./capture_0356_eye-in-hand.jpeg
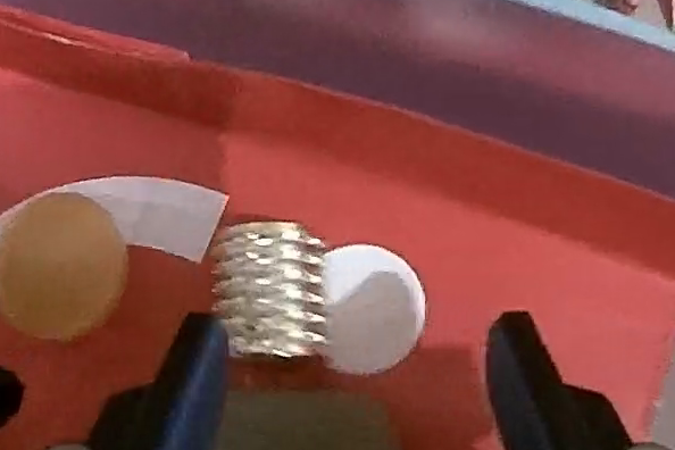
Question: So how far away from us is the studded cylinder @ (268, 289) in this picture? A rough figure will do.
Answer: 16 centimetres

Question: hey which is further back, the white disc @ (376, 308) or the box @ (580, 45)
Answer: The white disc

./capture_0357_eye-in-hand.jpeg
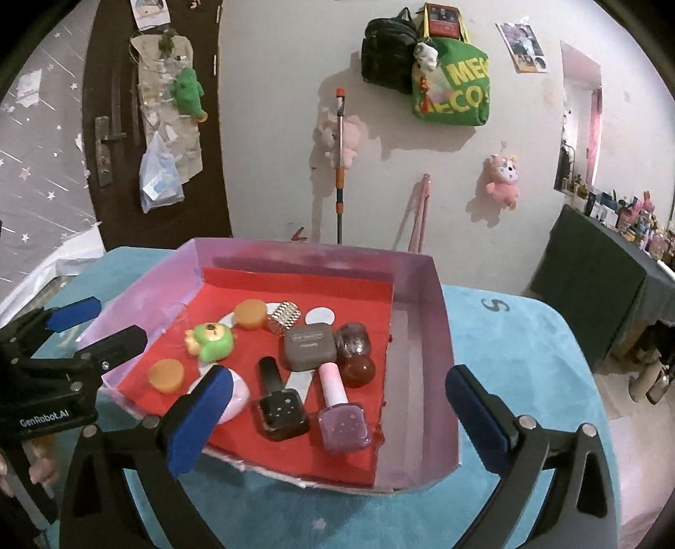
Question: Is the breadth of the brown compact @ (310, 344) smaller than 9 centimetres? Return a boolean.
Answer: True

